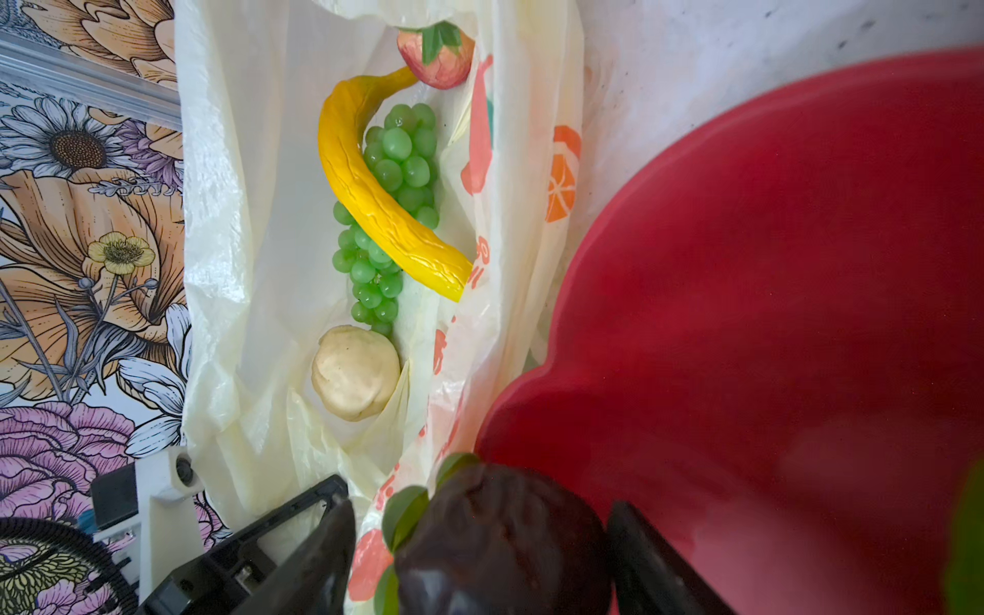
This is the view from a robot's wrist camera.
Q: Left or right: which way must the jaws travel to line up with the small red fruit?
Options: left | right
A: left
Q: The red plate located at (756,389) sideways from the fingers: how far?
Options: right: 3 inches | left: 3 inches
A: right: 3 inches
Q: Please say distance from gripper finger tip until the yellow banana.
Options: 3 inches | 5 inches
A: 5 inches
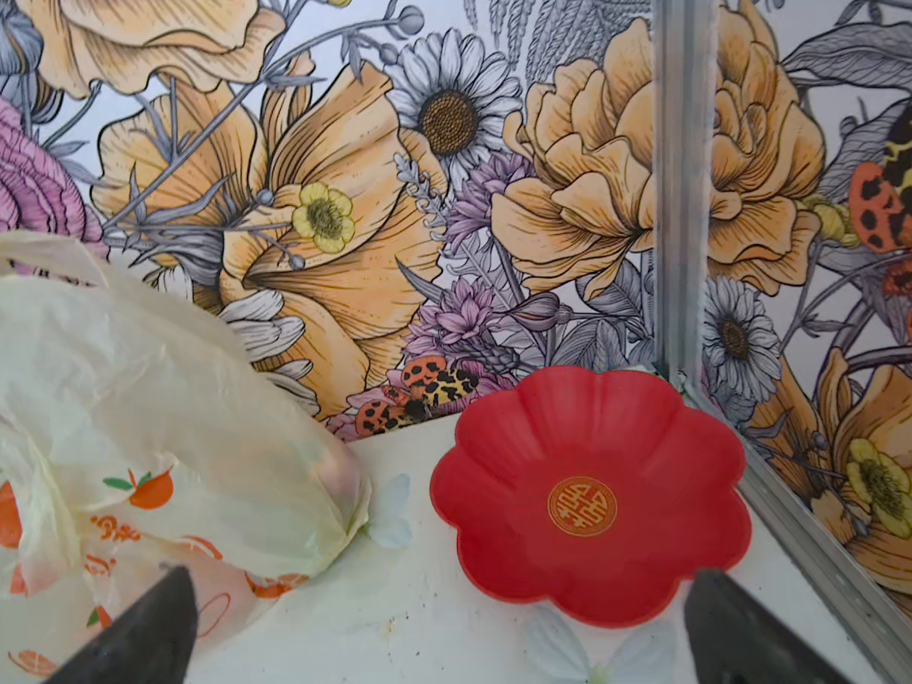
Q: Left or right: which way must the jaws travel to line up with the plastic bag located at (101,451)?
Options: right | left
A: left
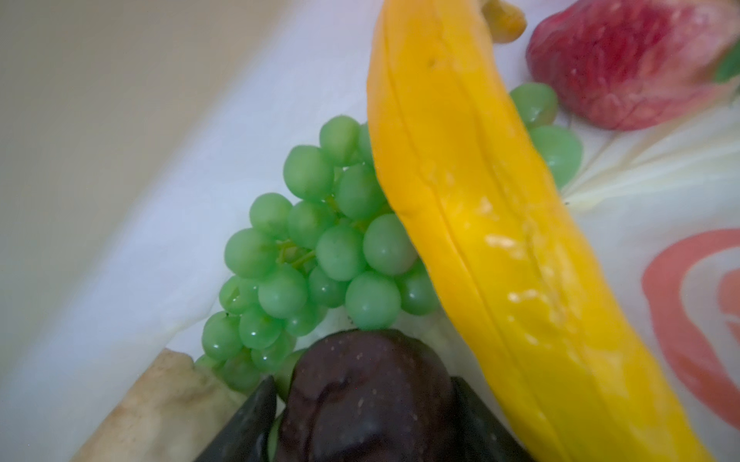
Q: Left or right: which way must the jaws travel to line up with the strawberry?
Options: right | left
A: right
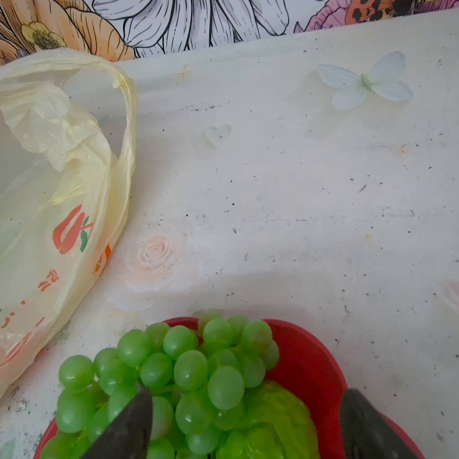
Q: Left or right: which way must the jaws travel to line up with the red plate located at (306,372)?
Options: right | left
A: right
